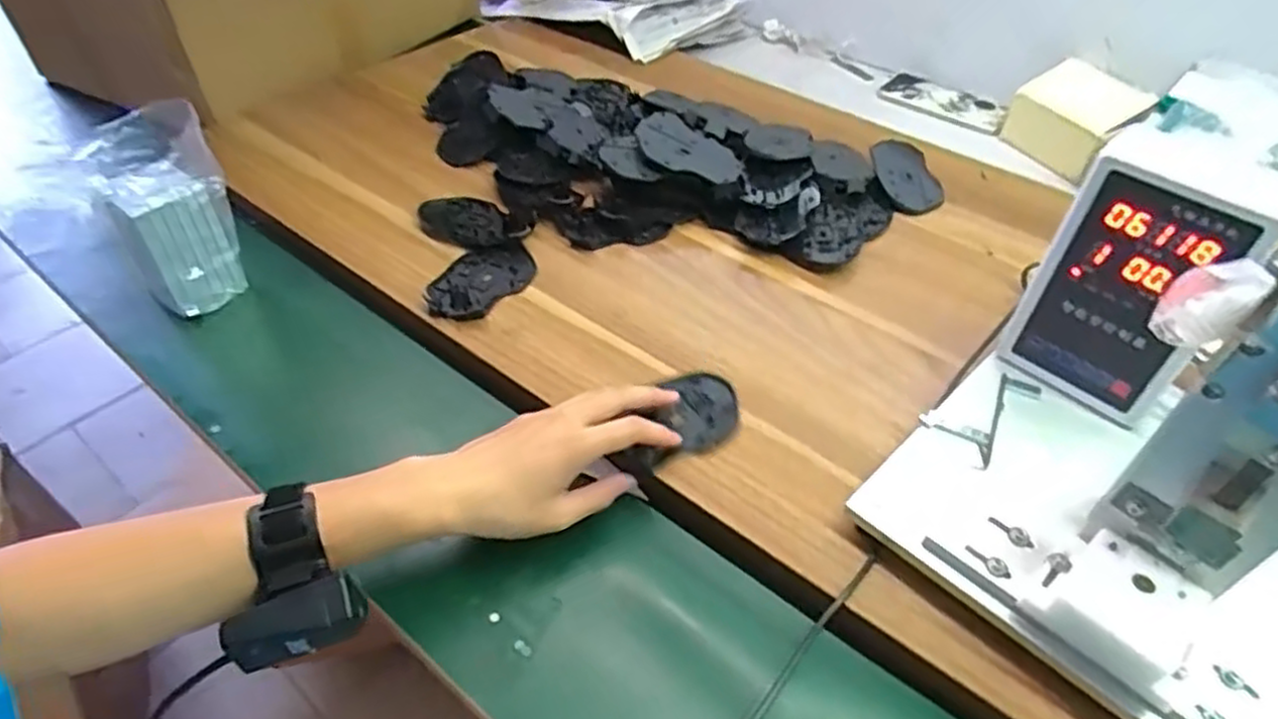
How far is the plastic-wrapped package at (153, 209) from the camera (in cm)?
63.1
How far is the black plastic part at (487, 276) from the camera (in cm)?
65.8
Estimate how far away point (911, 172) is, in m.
0.79
